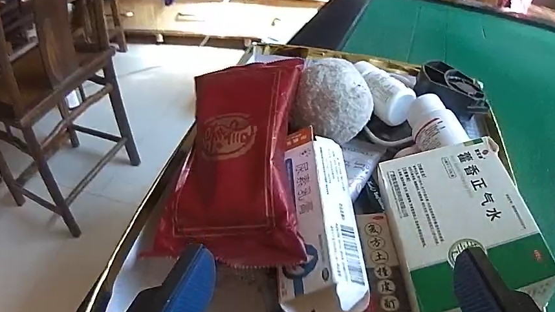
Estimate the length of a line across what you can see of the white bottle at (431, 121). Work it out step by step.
Physical span ≈ 3.1 cm
Endpoints: (411, 127), (454, 115)
Apparent span = √((454 - 411)² + (127 - 115)²) = 45 px
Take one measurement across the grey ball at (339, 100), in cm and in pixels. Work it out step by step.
Physical span ≈ 5.2 cm
Endpoints: (299, 85), (371, 112)
Apparent span = √((371 - 299)² + (112 - 85)²) = 77 px
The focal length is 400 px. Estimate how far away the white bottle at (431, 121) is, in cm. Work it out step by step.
Depth = focal length · physical span / apparent span = 400 · 3.1 / 45 = 27.6 cm
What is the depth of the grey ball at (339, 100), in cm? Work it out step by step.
Depth = focal length · physical span / apparent span = 400 · 5.2 / 77 = 27.0 cm
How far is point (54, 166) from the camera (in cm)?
131.5
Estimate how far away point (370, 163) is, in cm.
27.1
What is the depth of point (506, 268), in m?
0.154
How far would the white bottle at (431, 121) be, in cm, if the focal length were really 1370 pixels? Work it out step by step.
Depth = focal length · physical span / apparent span = 1370 · 3.1 / 45 = 94.4 cm
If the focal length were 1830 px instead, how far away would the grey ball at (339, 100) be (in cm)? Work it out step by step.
Depth = focal length · physical span / apparent span = 1830 · 5.2 / 77 = 123.6 cm
